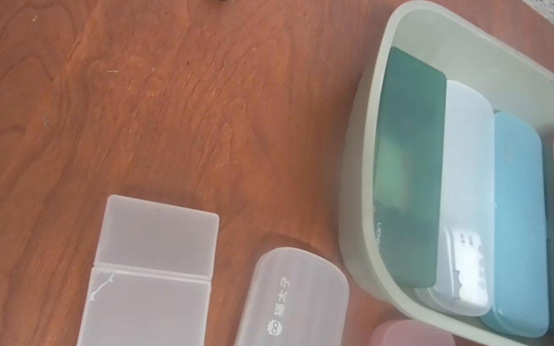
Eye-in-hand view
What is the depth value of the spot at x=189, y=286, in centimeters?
20.3 cm.

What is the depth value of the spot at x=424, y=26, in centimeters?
31.9 cm.

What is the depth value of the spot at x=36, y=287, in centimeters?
19.1 cm.

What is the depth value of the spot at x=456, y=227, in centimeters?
30.2 cm.

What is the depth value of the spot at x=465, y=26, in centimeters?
31.7 cm.

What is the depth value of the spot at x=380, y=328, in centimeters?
26.2 cm.

